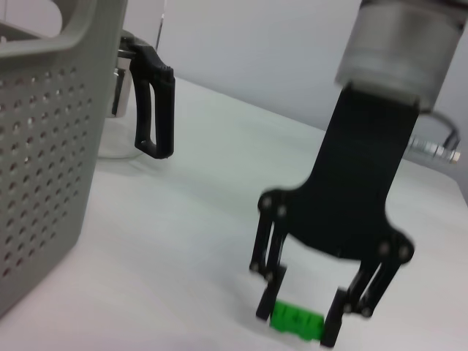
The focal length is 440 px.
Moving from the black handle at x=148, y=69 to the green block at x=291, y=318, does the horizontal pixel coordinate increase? yes
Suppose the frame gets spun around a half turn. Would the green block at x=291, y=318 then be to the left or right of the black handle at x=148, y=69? left
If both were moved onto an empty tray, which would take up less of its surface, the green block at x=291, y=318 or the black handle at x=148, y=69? the green block
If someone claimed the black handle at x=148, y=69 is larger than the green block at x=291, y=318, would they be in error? no
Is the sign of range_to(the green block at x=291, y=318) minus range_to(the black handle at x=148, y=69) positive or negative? negative
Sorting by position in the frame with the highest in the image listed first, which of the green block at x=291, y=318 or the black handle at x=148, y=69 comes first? the black handle
